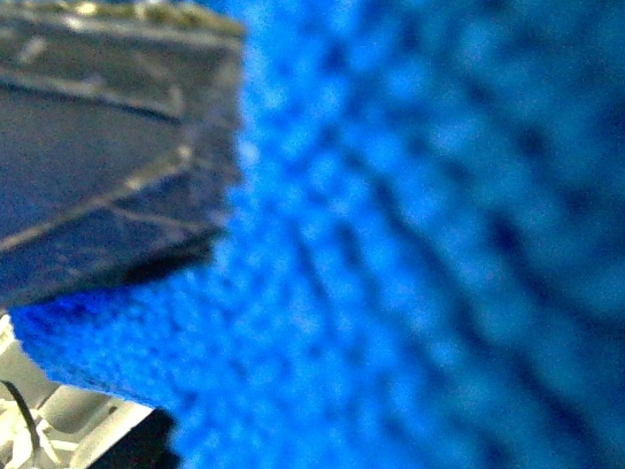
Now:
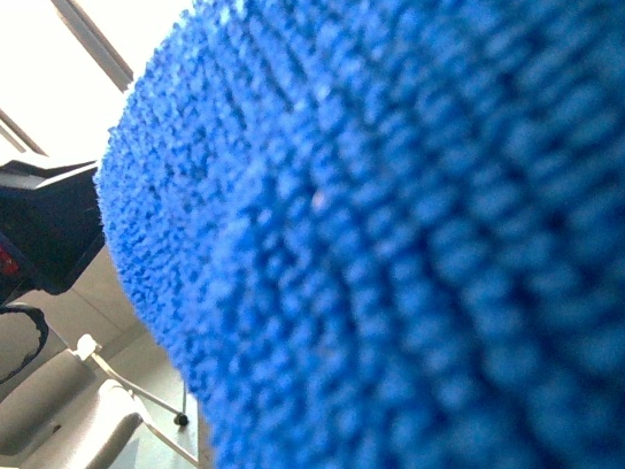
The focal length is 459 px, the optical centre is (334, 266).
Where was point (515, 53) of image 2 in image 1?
out of view
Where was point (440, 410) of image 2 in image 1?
on the gripper
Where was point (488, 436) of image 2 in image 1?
moved
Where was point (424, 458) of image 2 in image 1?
on the gripper
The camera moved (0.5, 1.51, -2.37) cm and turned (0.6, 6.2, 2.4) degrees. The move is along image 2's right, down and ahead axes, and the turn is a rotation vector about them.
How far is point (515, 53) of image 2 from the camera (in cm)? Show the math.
Same point in image 1: out of view, so can't triangulate
Depth by eye ≈ 6.3 cm
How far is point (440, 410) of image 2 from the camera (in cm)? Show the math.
Same point in image 1: it moves with the camera, so can't triangulate
Depth by eye ≈ 5.6 cm
